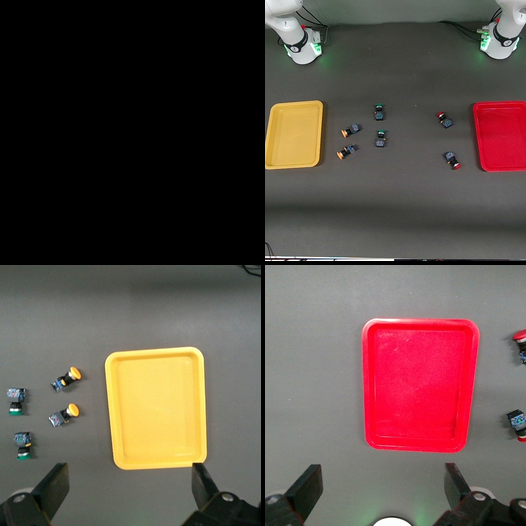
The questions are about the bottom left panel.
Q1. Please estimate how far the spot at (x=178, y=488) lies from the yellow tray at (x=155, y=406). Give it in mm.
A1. 263 mm

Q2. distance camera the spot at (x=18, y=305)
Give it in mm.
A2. 607 mm

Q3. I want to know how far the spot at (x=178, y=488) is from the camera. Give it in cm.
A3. 63.7 cm

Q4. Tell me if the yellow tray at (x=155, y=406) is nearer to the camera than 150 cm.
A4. yes

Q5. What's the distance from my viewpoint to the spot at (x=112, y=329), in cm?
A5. 59.3 cm

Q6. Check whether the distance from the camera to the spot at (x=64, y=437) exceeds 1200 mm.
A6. no

